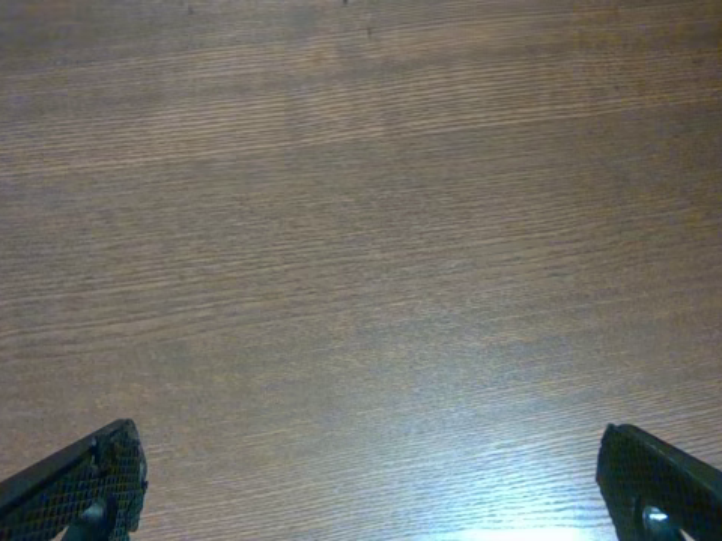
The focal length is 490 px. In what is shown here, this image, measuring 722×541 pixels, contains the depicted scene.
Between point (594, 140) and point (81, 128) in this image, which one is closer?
point (81, 128)

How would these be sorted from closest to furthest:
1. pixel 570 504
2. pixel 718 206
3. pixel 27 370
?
pixel 27 370, pixel 570 504, pixel 718 206

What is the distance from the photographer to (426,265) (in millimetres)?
310

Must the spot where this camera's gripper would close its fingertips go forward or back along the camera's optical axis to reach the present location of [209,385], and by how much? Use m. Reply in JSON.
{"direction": "forward", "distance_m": 0.197}

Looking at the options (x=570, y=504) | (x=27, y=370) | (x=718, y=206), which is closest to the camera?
(x=27, y=370)

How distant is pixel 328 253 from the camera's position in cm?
30.4

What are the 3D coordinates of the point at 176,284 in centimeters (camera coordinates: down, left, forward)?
(0.8, 10.9, 29.2)

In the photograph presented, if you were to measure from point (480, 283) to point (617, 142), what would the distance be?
141 mm

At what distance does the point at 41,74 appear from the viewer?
29.0cm

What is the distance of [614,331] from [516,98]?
0.559 ft

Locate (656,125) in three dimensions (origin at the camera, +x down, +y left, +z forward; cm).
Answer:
(-10.2, -20.9, 33.5)

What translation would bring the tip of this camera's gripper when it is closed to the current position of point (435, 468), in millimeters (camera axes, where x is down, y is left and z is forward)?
(90, -44, 209)

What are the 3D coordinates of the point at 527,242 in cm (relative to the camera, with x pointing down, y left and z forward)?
(-1.8, -11.0, 31.9)

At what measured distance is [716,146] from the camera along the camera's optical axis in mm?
339

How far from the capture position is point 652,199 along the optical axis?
33.1cm

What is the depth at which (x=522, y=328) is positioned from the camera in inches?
12.42

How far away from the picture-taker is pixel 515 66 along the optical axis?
1.065 ft

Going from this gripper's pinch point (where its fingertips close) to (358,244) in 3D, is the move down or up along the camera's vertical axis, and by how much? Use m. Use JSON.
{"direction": "up", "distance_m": 0.051}

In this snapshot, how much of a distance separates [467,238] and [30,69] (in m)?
0.281

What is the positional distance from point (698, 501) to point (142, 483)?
9.6 centimetres

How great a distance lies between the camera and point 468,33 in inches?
12.69

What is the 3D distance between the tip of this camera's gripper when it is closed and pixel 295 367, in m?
0.209

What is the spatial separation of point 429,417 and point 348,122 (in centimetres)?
19.3

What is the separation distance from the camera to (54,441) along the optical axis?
0.920 feet

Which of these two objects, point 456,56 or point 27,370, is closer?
point 27,370

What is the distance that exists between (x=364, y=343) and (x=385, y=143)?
5.02 inches

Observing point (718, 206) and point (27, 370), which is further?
point (718, 206)
